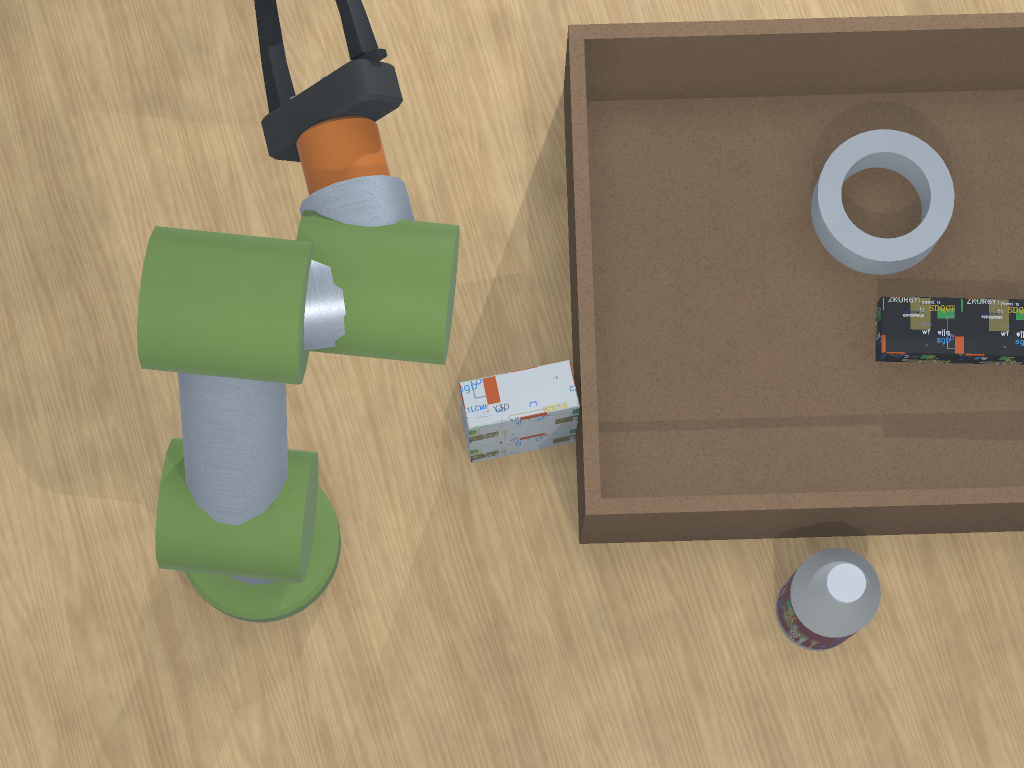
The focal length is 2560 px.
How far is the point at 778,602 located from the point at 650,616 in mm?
108

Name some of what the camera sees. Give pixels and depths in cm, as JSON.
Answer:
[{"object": "box", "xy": [519, 411], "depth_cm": 201.2}]

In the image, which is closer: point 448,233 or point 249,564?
point 448,233

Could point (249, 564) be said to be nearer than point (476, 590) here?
Yes

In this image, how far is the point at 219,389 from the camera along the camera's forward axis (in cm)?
179.6

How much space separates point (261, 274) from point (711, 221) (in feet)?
1.920

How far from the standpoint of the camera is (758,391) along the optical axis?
218.0 cm

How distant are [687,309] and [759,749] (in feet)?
1.240

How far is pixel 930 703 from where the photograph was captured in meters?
2.132

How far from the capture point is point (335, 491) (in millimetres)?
2166

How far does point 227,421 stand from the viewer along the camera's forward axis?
1.822 meters

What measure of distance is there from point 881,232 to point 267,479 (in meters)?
0.626

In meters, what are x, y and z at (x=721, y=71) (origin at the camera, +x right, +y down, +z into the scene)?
(0.177, -0.264, 2.159)

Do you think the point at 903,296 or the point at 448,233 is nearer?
the point at 448,233

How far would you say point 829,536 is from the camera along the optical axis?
2.157 meters

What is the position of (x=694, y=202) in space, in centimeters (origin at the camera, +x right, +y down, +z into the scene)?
(15.8, -15.7, 221.3)

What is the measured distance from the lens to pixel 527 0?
7.385 feet

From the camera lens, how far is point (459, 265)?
7.232ft
